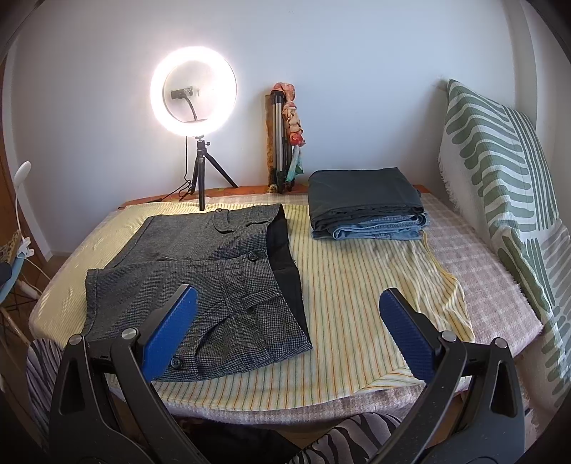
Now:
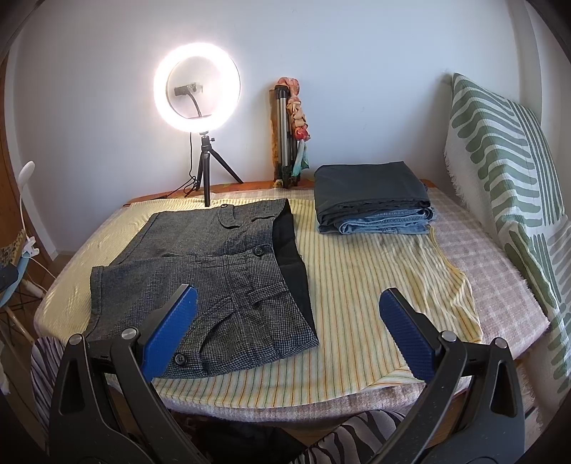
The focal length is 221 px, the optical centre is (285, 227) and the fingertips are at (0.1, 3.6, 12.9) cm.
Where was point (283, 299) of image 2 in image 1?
[276, 304]
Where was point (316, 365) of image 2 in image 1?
[310, 368]
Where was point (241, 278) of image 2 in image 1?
[235, 283]
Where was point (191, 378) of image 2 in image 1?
[186, 381]
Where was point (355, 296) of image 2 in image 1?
[348, 301]
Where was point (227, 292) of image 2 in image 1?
[221, 296]
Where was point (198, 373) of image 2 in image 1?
[193, 376]
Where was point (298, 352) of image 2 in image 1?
[292, 355]
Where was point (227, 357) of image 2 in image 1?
[221, 361]
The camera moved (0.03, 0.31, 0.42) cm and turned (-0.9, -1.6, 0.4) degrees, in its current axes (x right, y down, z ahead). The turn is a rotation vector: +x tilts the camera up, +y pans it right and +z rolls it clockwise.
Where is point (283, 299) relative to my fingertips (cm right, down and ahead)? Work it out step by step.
Same point in image 1: (276, 304)
Lens distortion: small
With the camera's turn undone = (276, 304) rotated by (0.9, 1.6, -0.4) degrees = (283, 300)
Shift in y = 300 - 299 = 1 px, too small to triangulate
Depth by eye ≈ 27.9 cm
Right of the camera ≈ -0.4 cm
Down from the camera ≈ 9.5 cm
From the fingertips = (right, down, depth) - fingertips = (-0.4, 9.5, 27.9) - (0.1, 3.6, 12.9) = (-0.5, 5.9, 15.0) cm
Is that point where the fingertips would close? no
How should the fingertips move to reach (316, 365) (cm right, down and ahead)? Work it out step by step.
Same point in image 1: (310, 368)
Lens distortion: too large to triangulate
Depth by eye ≈ 22.0 cm
Right of the camera ≈ 3.6 cm
Down from the camera ≈ 16.1 cm
From the fingertips = (right, down, depth) - fingertips = (3.6, 16.1, 22.0) - (0.1, 3.6, 12.9) = (3.5, 12.5, 9.1) cm
Is that point where the fingertips would close? no
